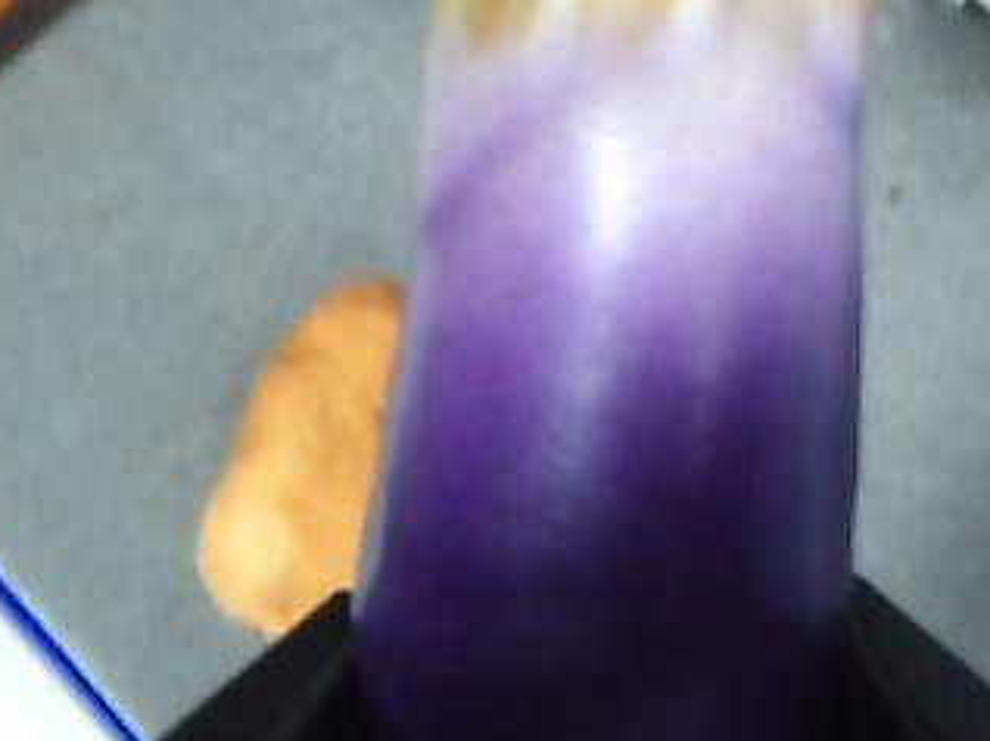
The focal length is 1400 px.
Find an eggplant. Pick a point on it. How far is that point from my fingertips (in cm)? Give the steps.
Where the fingertips would meet: pixel (602, 631), depth ≈ 12.3 cm
Eggplant: pixel (605, 586), depth ≈ 8.7 cm
Ahead = object depth - fingertip depth = 8.7 - 12.3 = -3.6 cm
Right of the fingertips ≈ 0.0 cm
Down from the fingertips ≈ -1.1 cm
Distance = sqrt(ahead^2 + right^2 + down^2) = sqrt((-3.6)^2 + 0.0^2 + (-1.1)^2) = 3.8 cm
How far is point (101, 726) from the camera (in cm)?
35.3
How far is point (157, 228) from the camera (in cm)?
39.6
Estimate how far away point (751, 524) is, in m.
0.09
